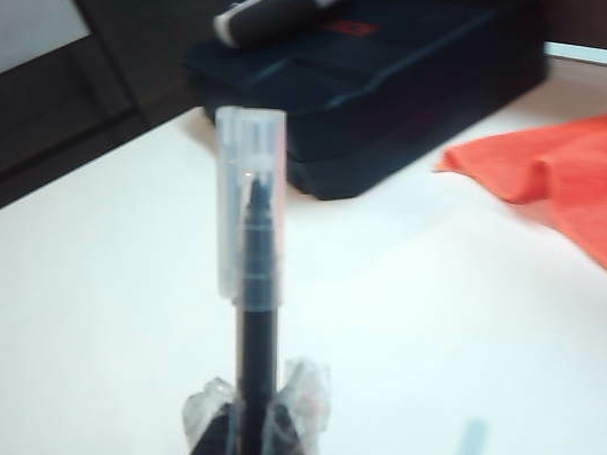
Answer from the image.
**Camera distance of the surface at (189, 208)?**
about 55.8 centimetres

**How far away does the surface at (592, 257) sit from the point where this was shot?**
about 33.0 centimetres

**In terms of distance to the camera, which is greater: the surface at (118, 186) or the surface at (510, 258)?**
the surface at (118, 186)

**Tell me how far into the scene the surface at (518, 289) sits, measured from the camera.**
about 32.9 centimetres

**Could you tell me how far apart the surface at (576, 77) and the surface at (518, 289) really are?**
about 28.8 centimetres

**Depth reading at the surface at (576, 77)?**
about 50.6 centimetres

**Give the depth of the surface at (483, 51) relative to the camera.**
about 45.3 centimetres

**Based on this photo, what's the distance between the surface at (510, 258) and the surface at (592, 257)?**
about 4.8 centimetres

